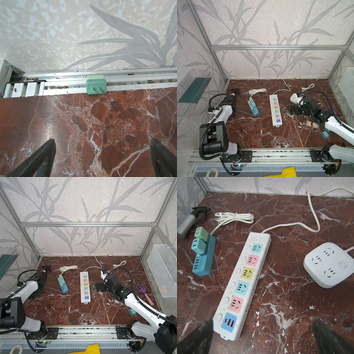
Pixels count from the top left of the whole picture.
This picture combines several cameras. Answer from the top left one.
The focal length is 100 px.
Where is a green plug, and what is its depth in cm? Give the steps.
Position in the image: (96, 85)
Edge pixels: (85, 85), (106, 84)
Size in pixels = √((106 − 85)² + (85 − 84)²) = 21 px
Real size ≈ 4.1 cm
Depth = focal length × real size / size in pixels = 100 × 4.1 / 21 = 19.5 cm
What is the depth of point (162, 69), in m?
0.298
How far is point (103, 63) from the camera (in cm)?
27.2
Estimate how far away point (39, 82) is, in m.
0.240
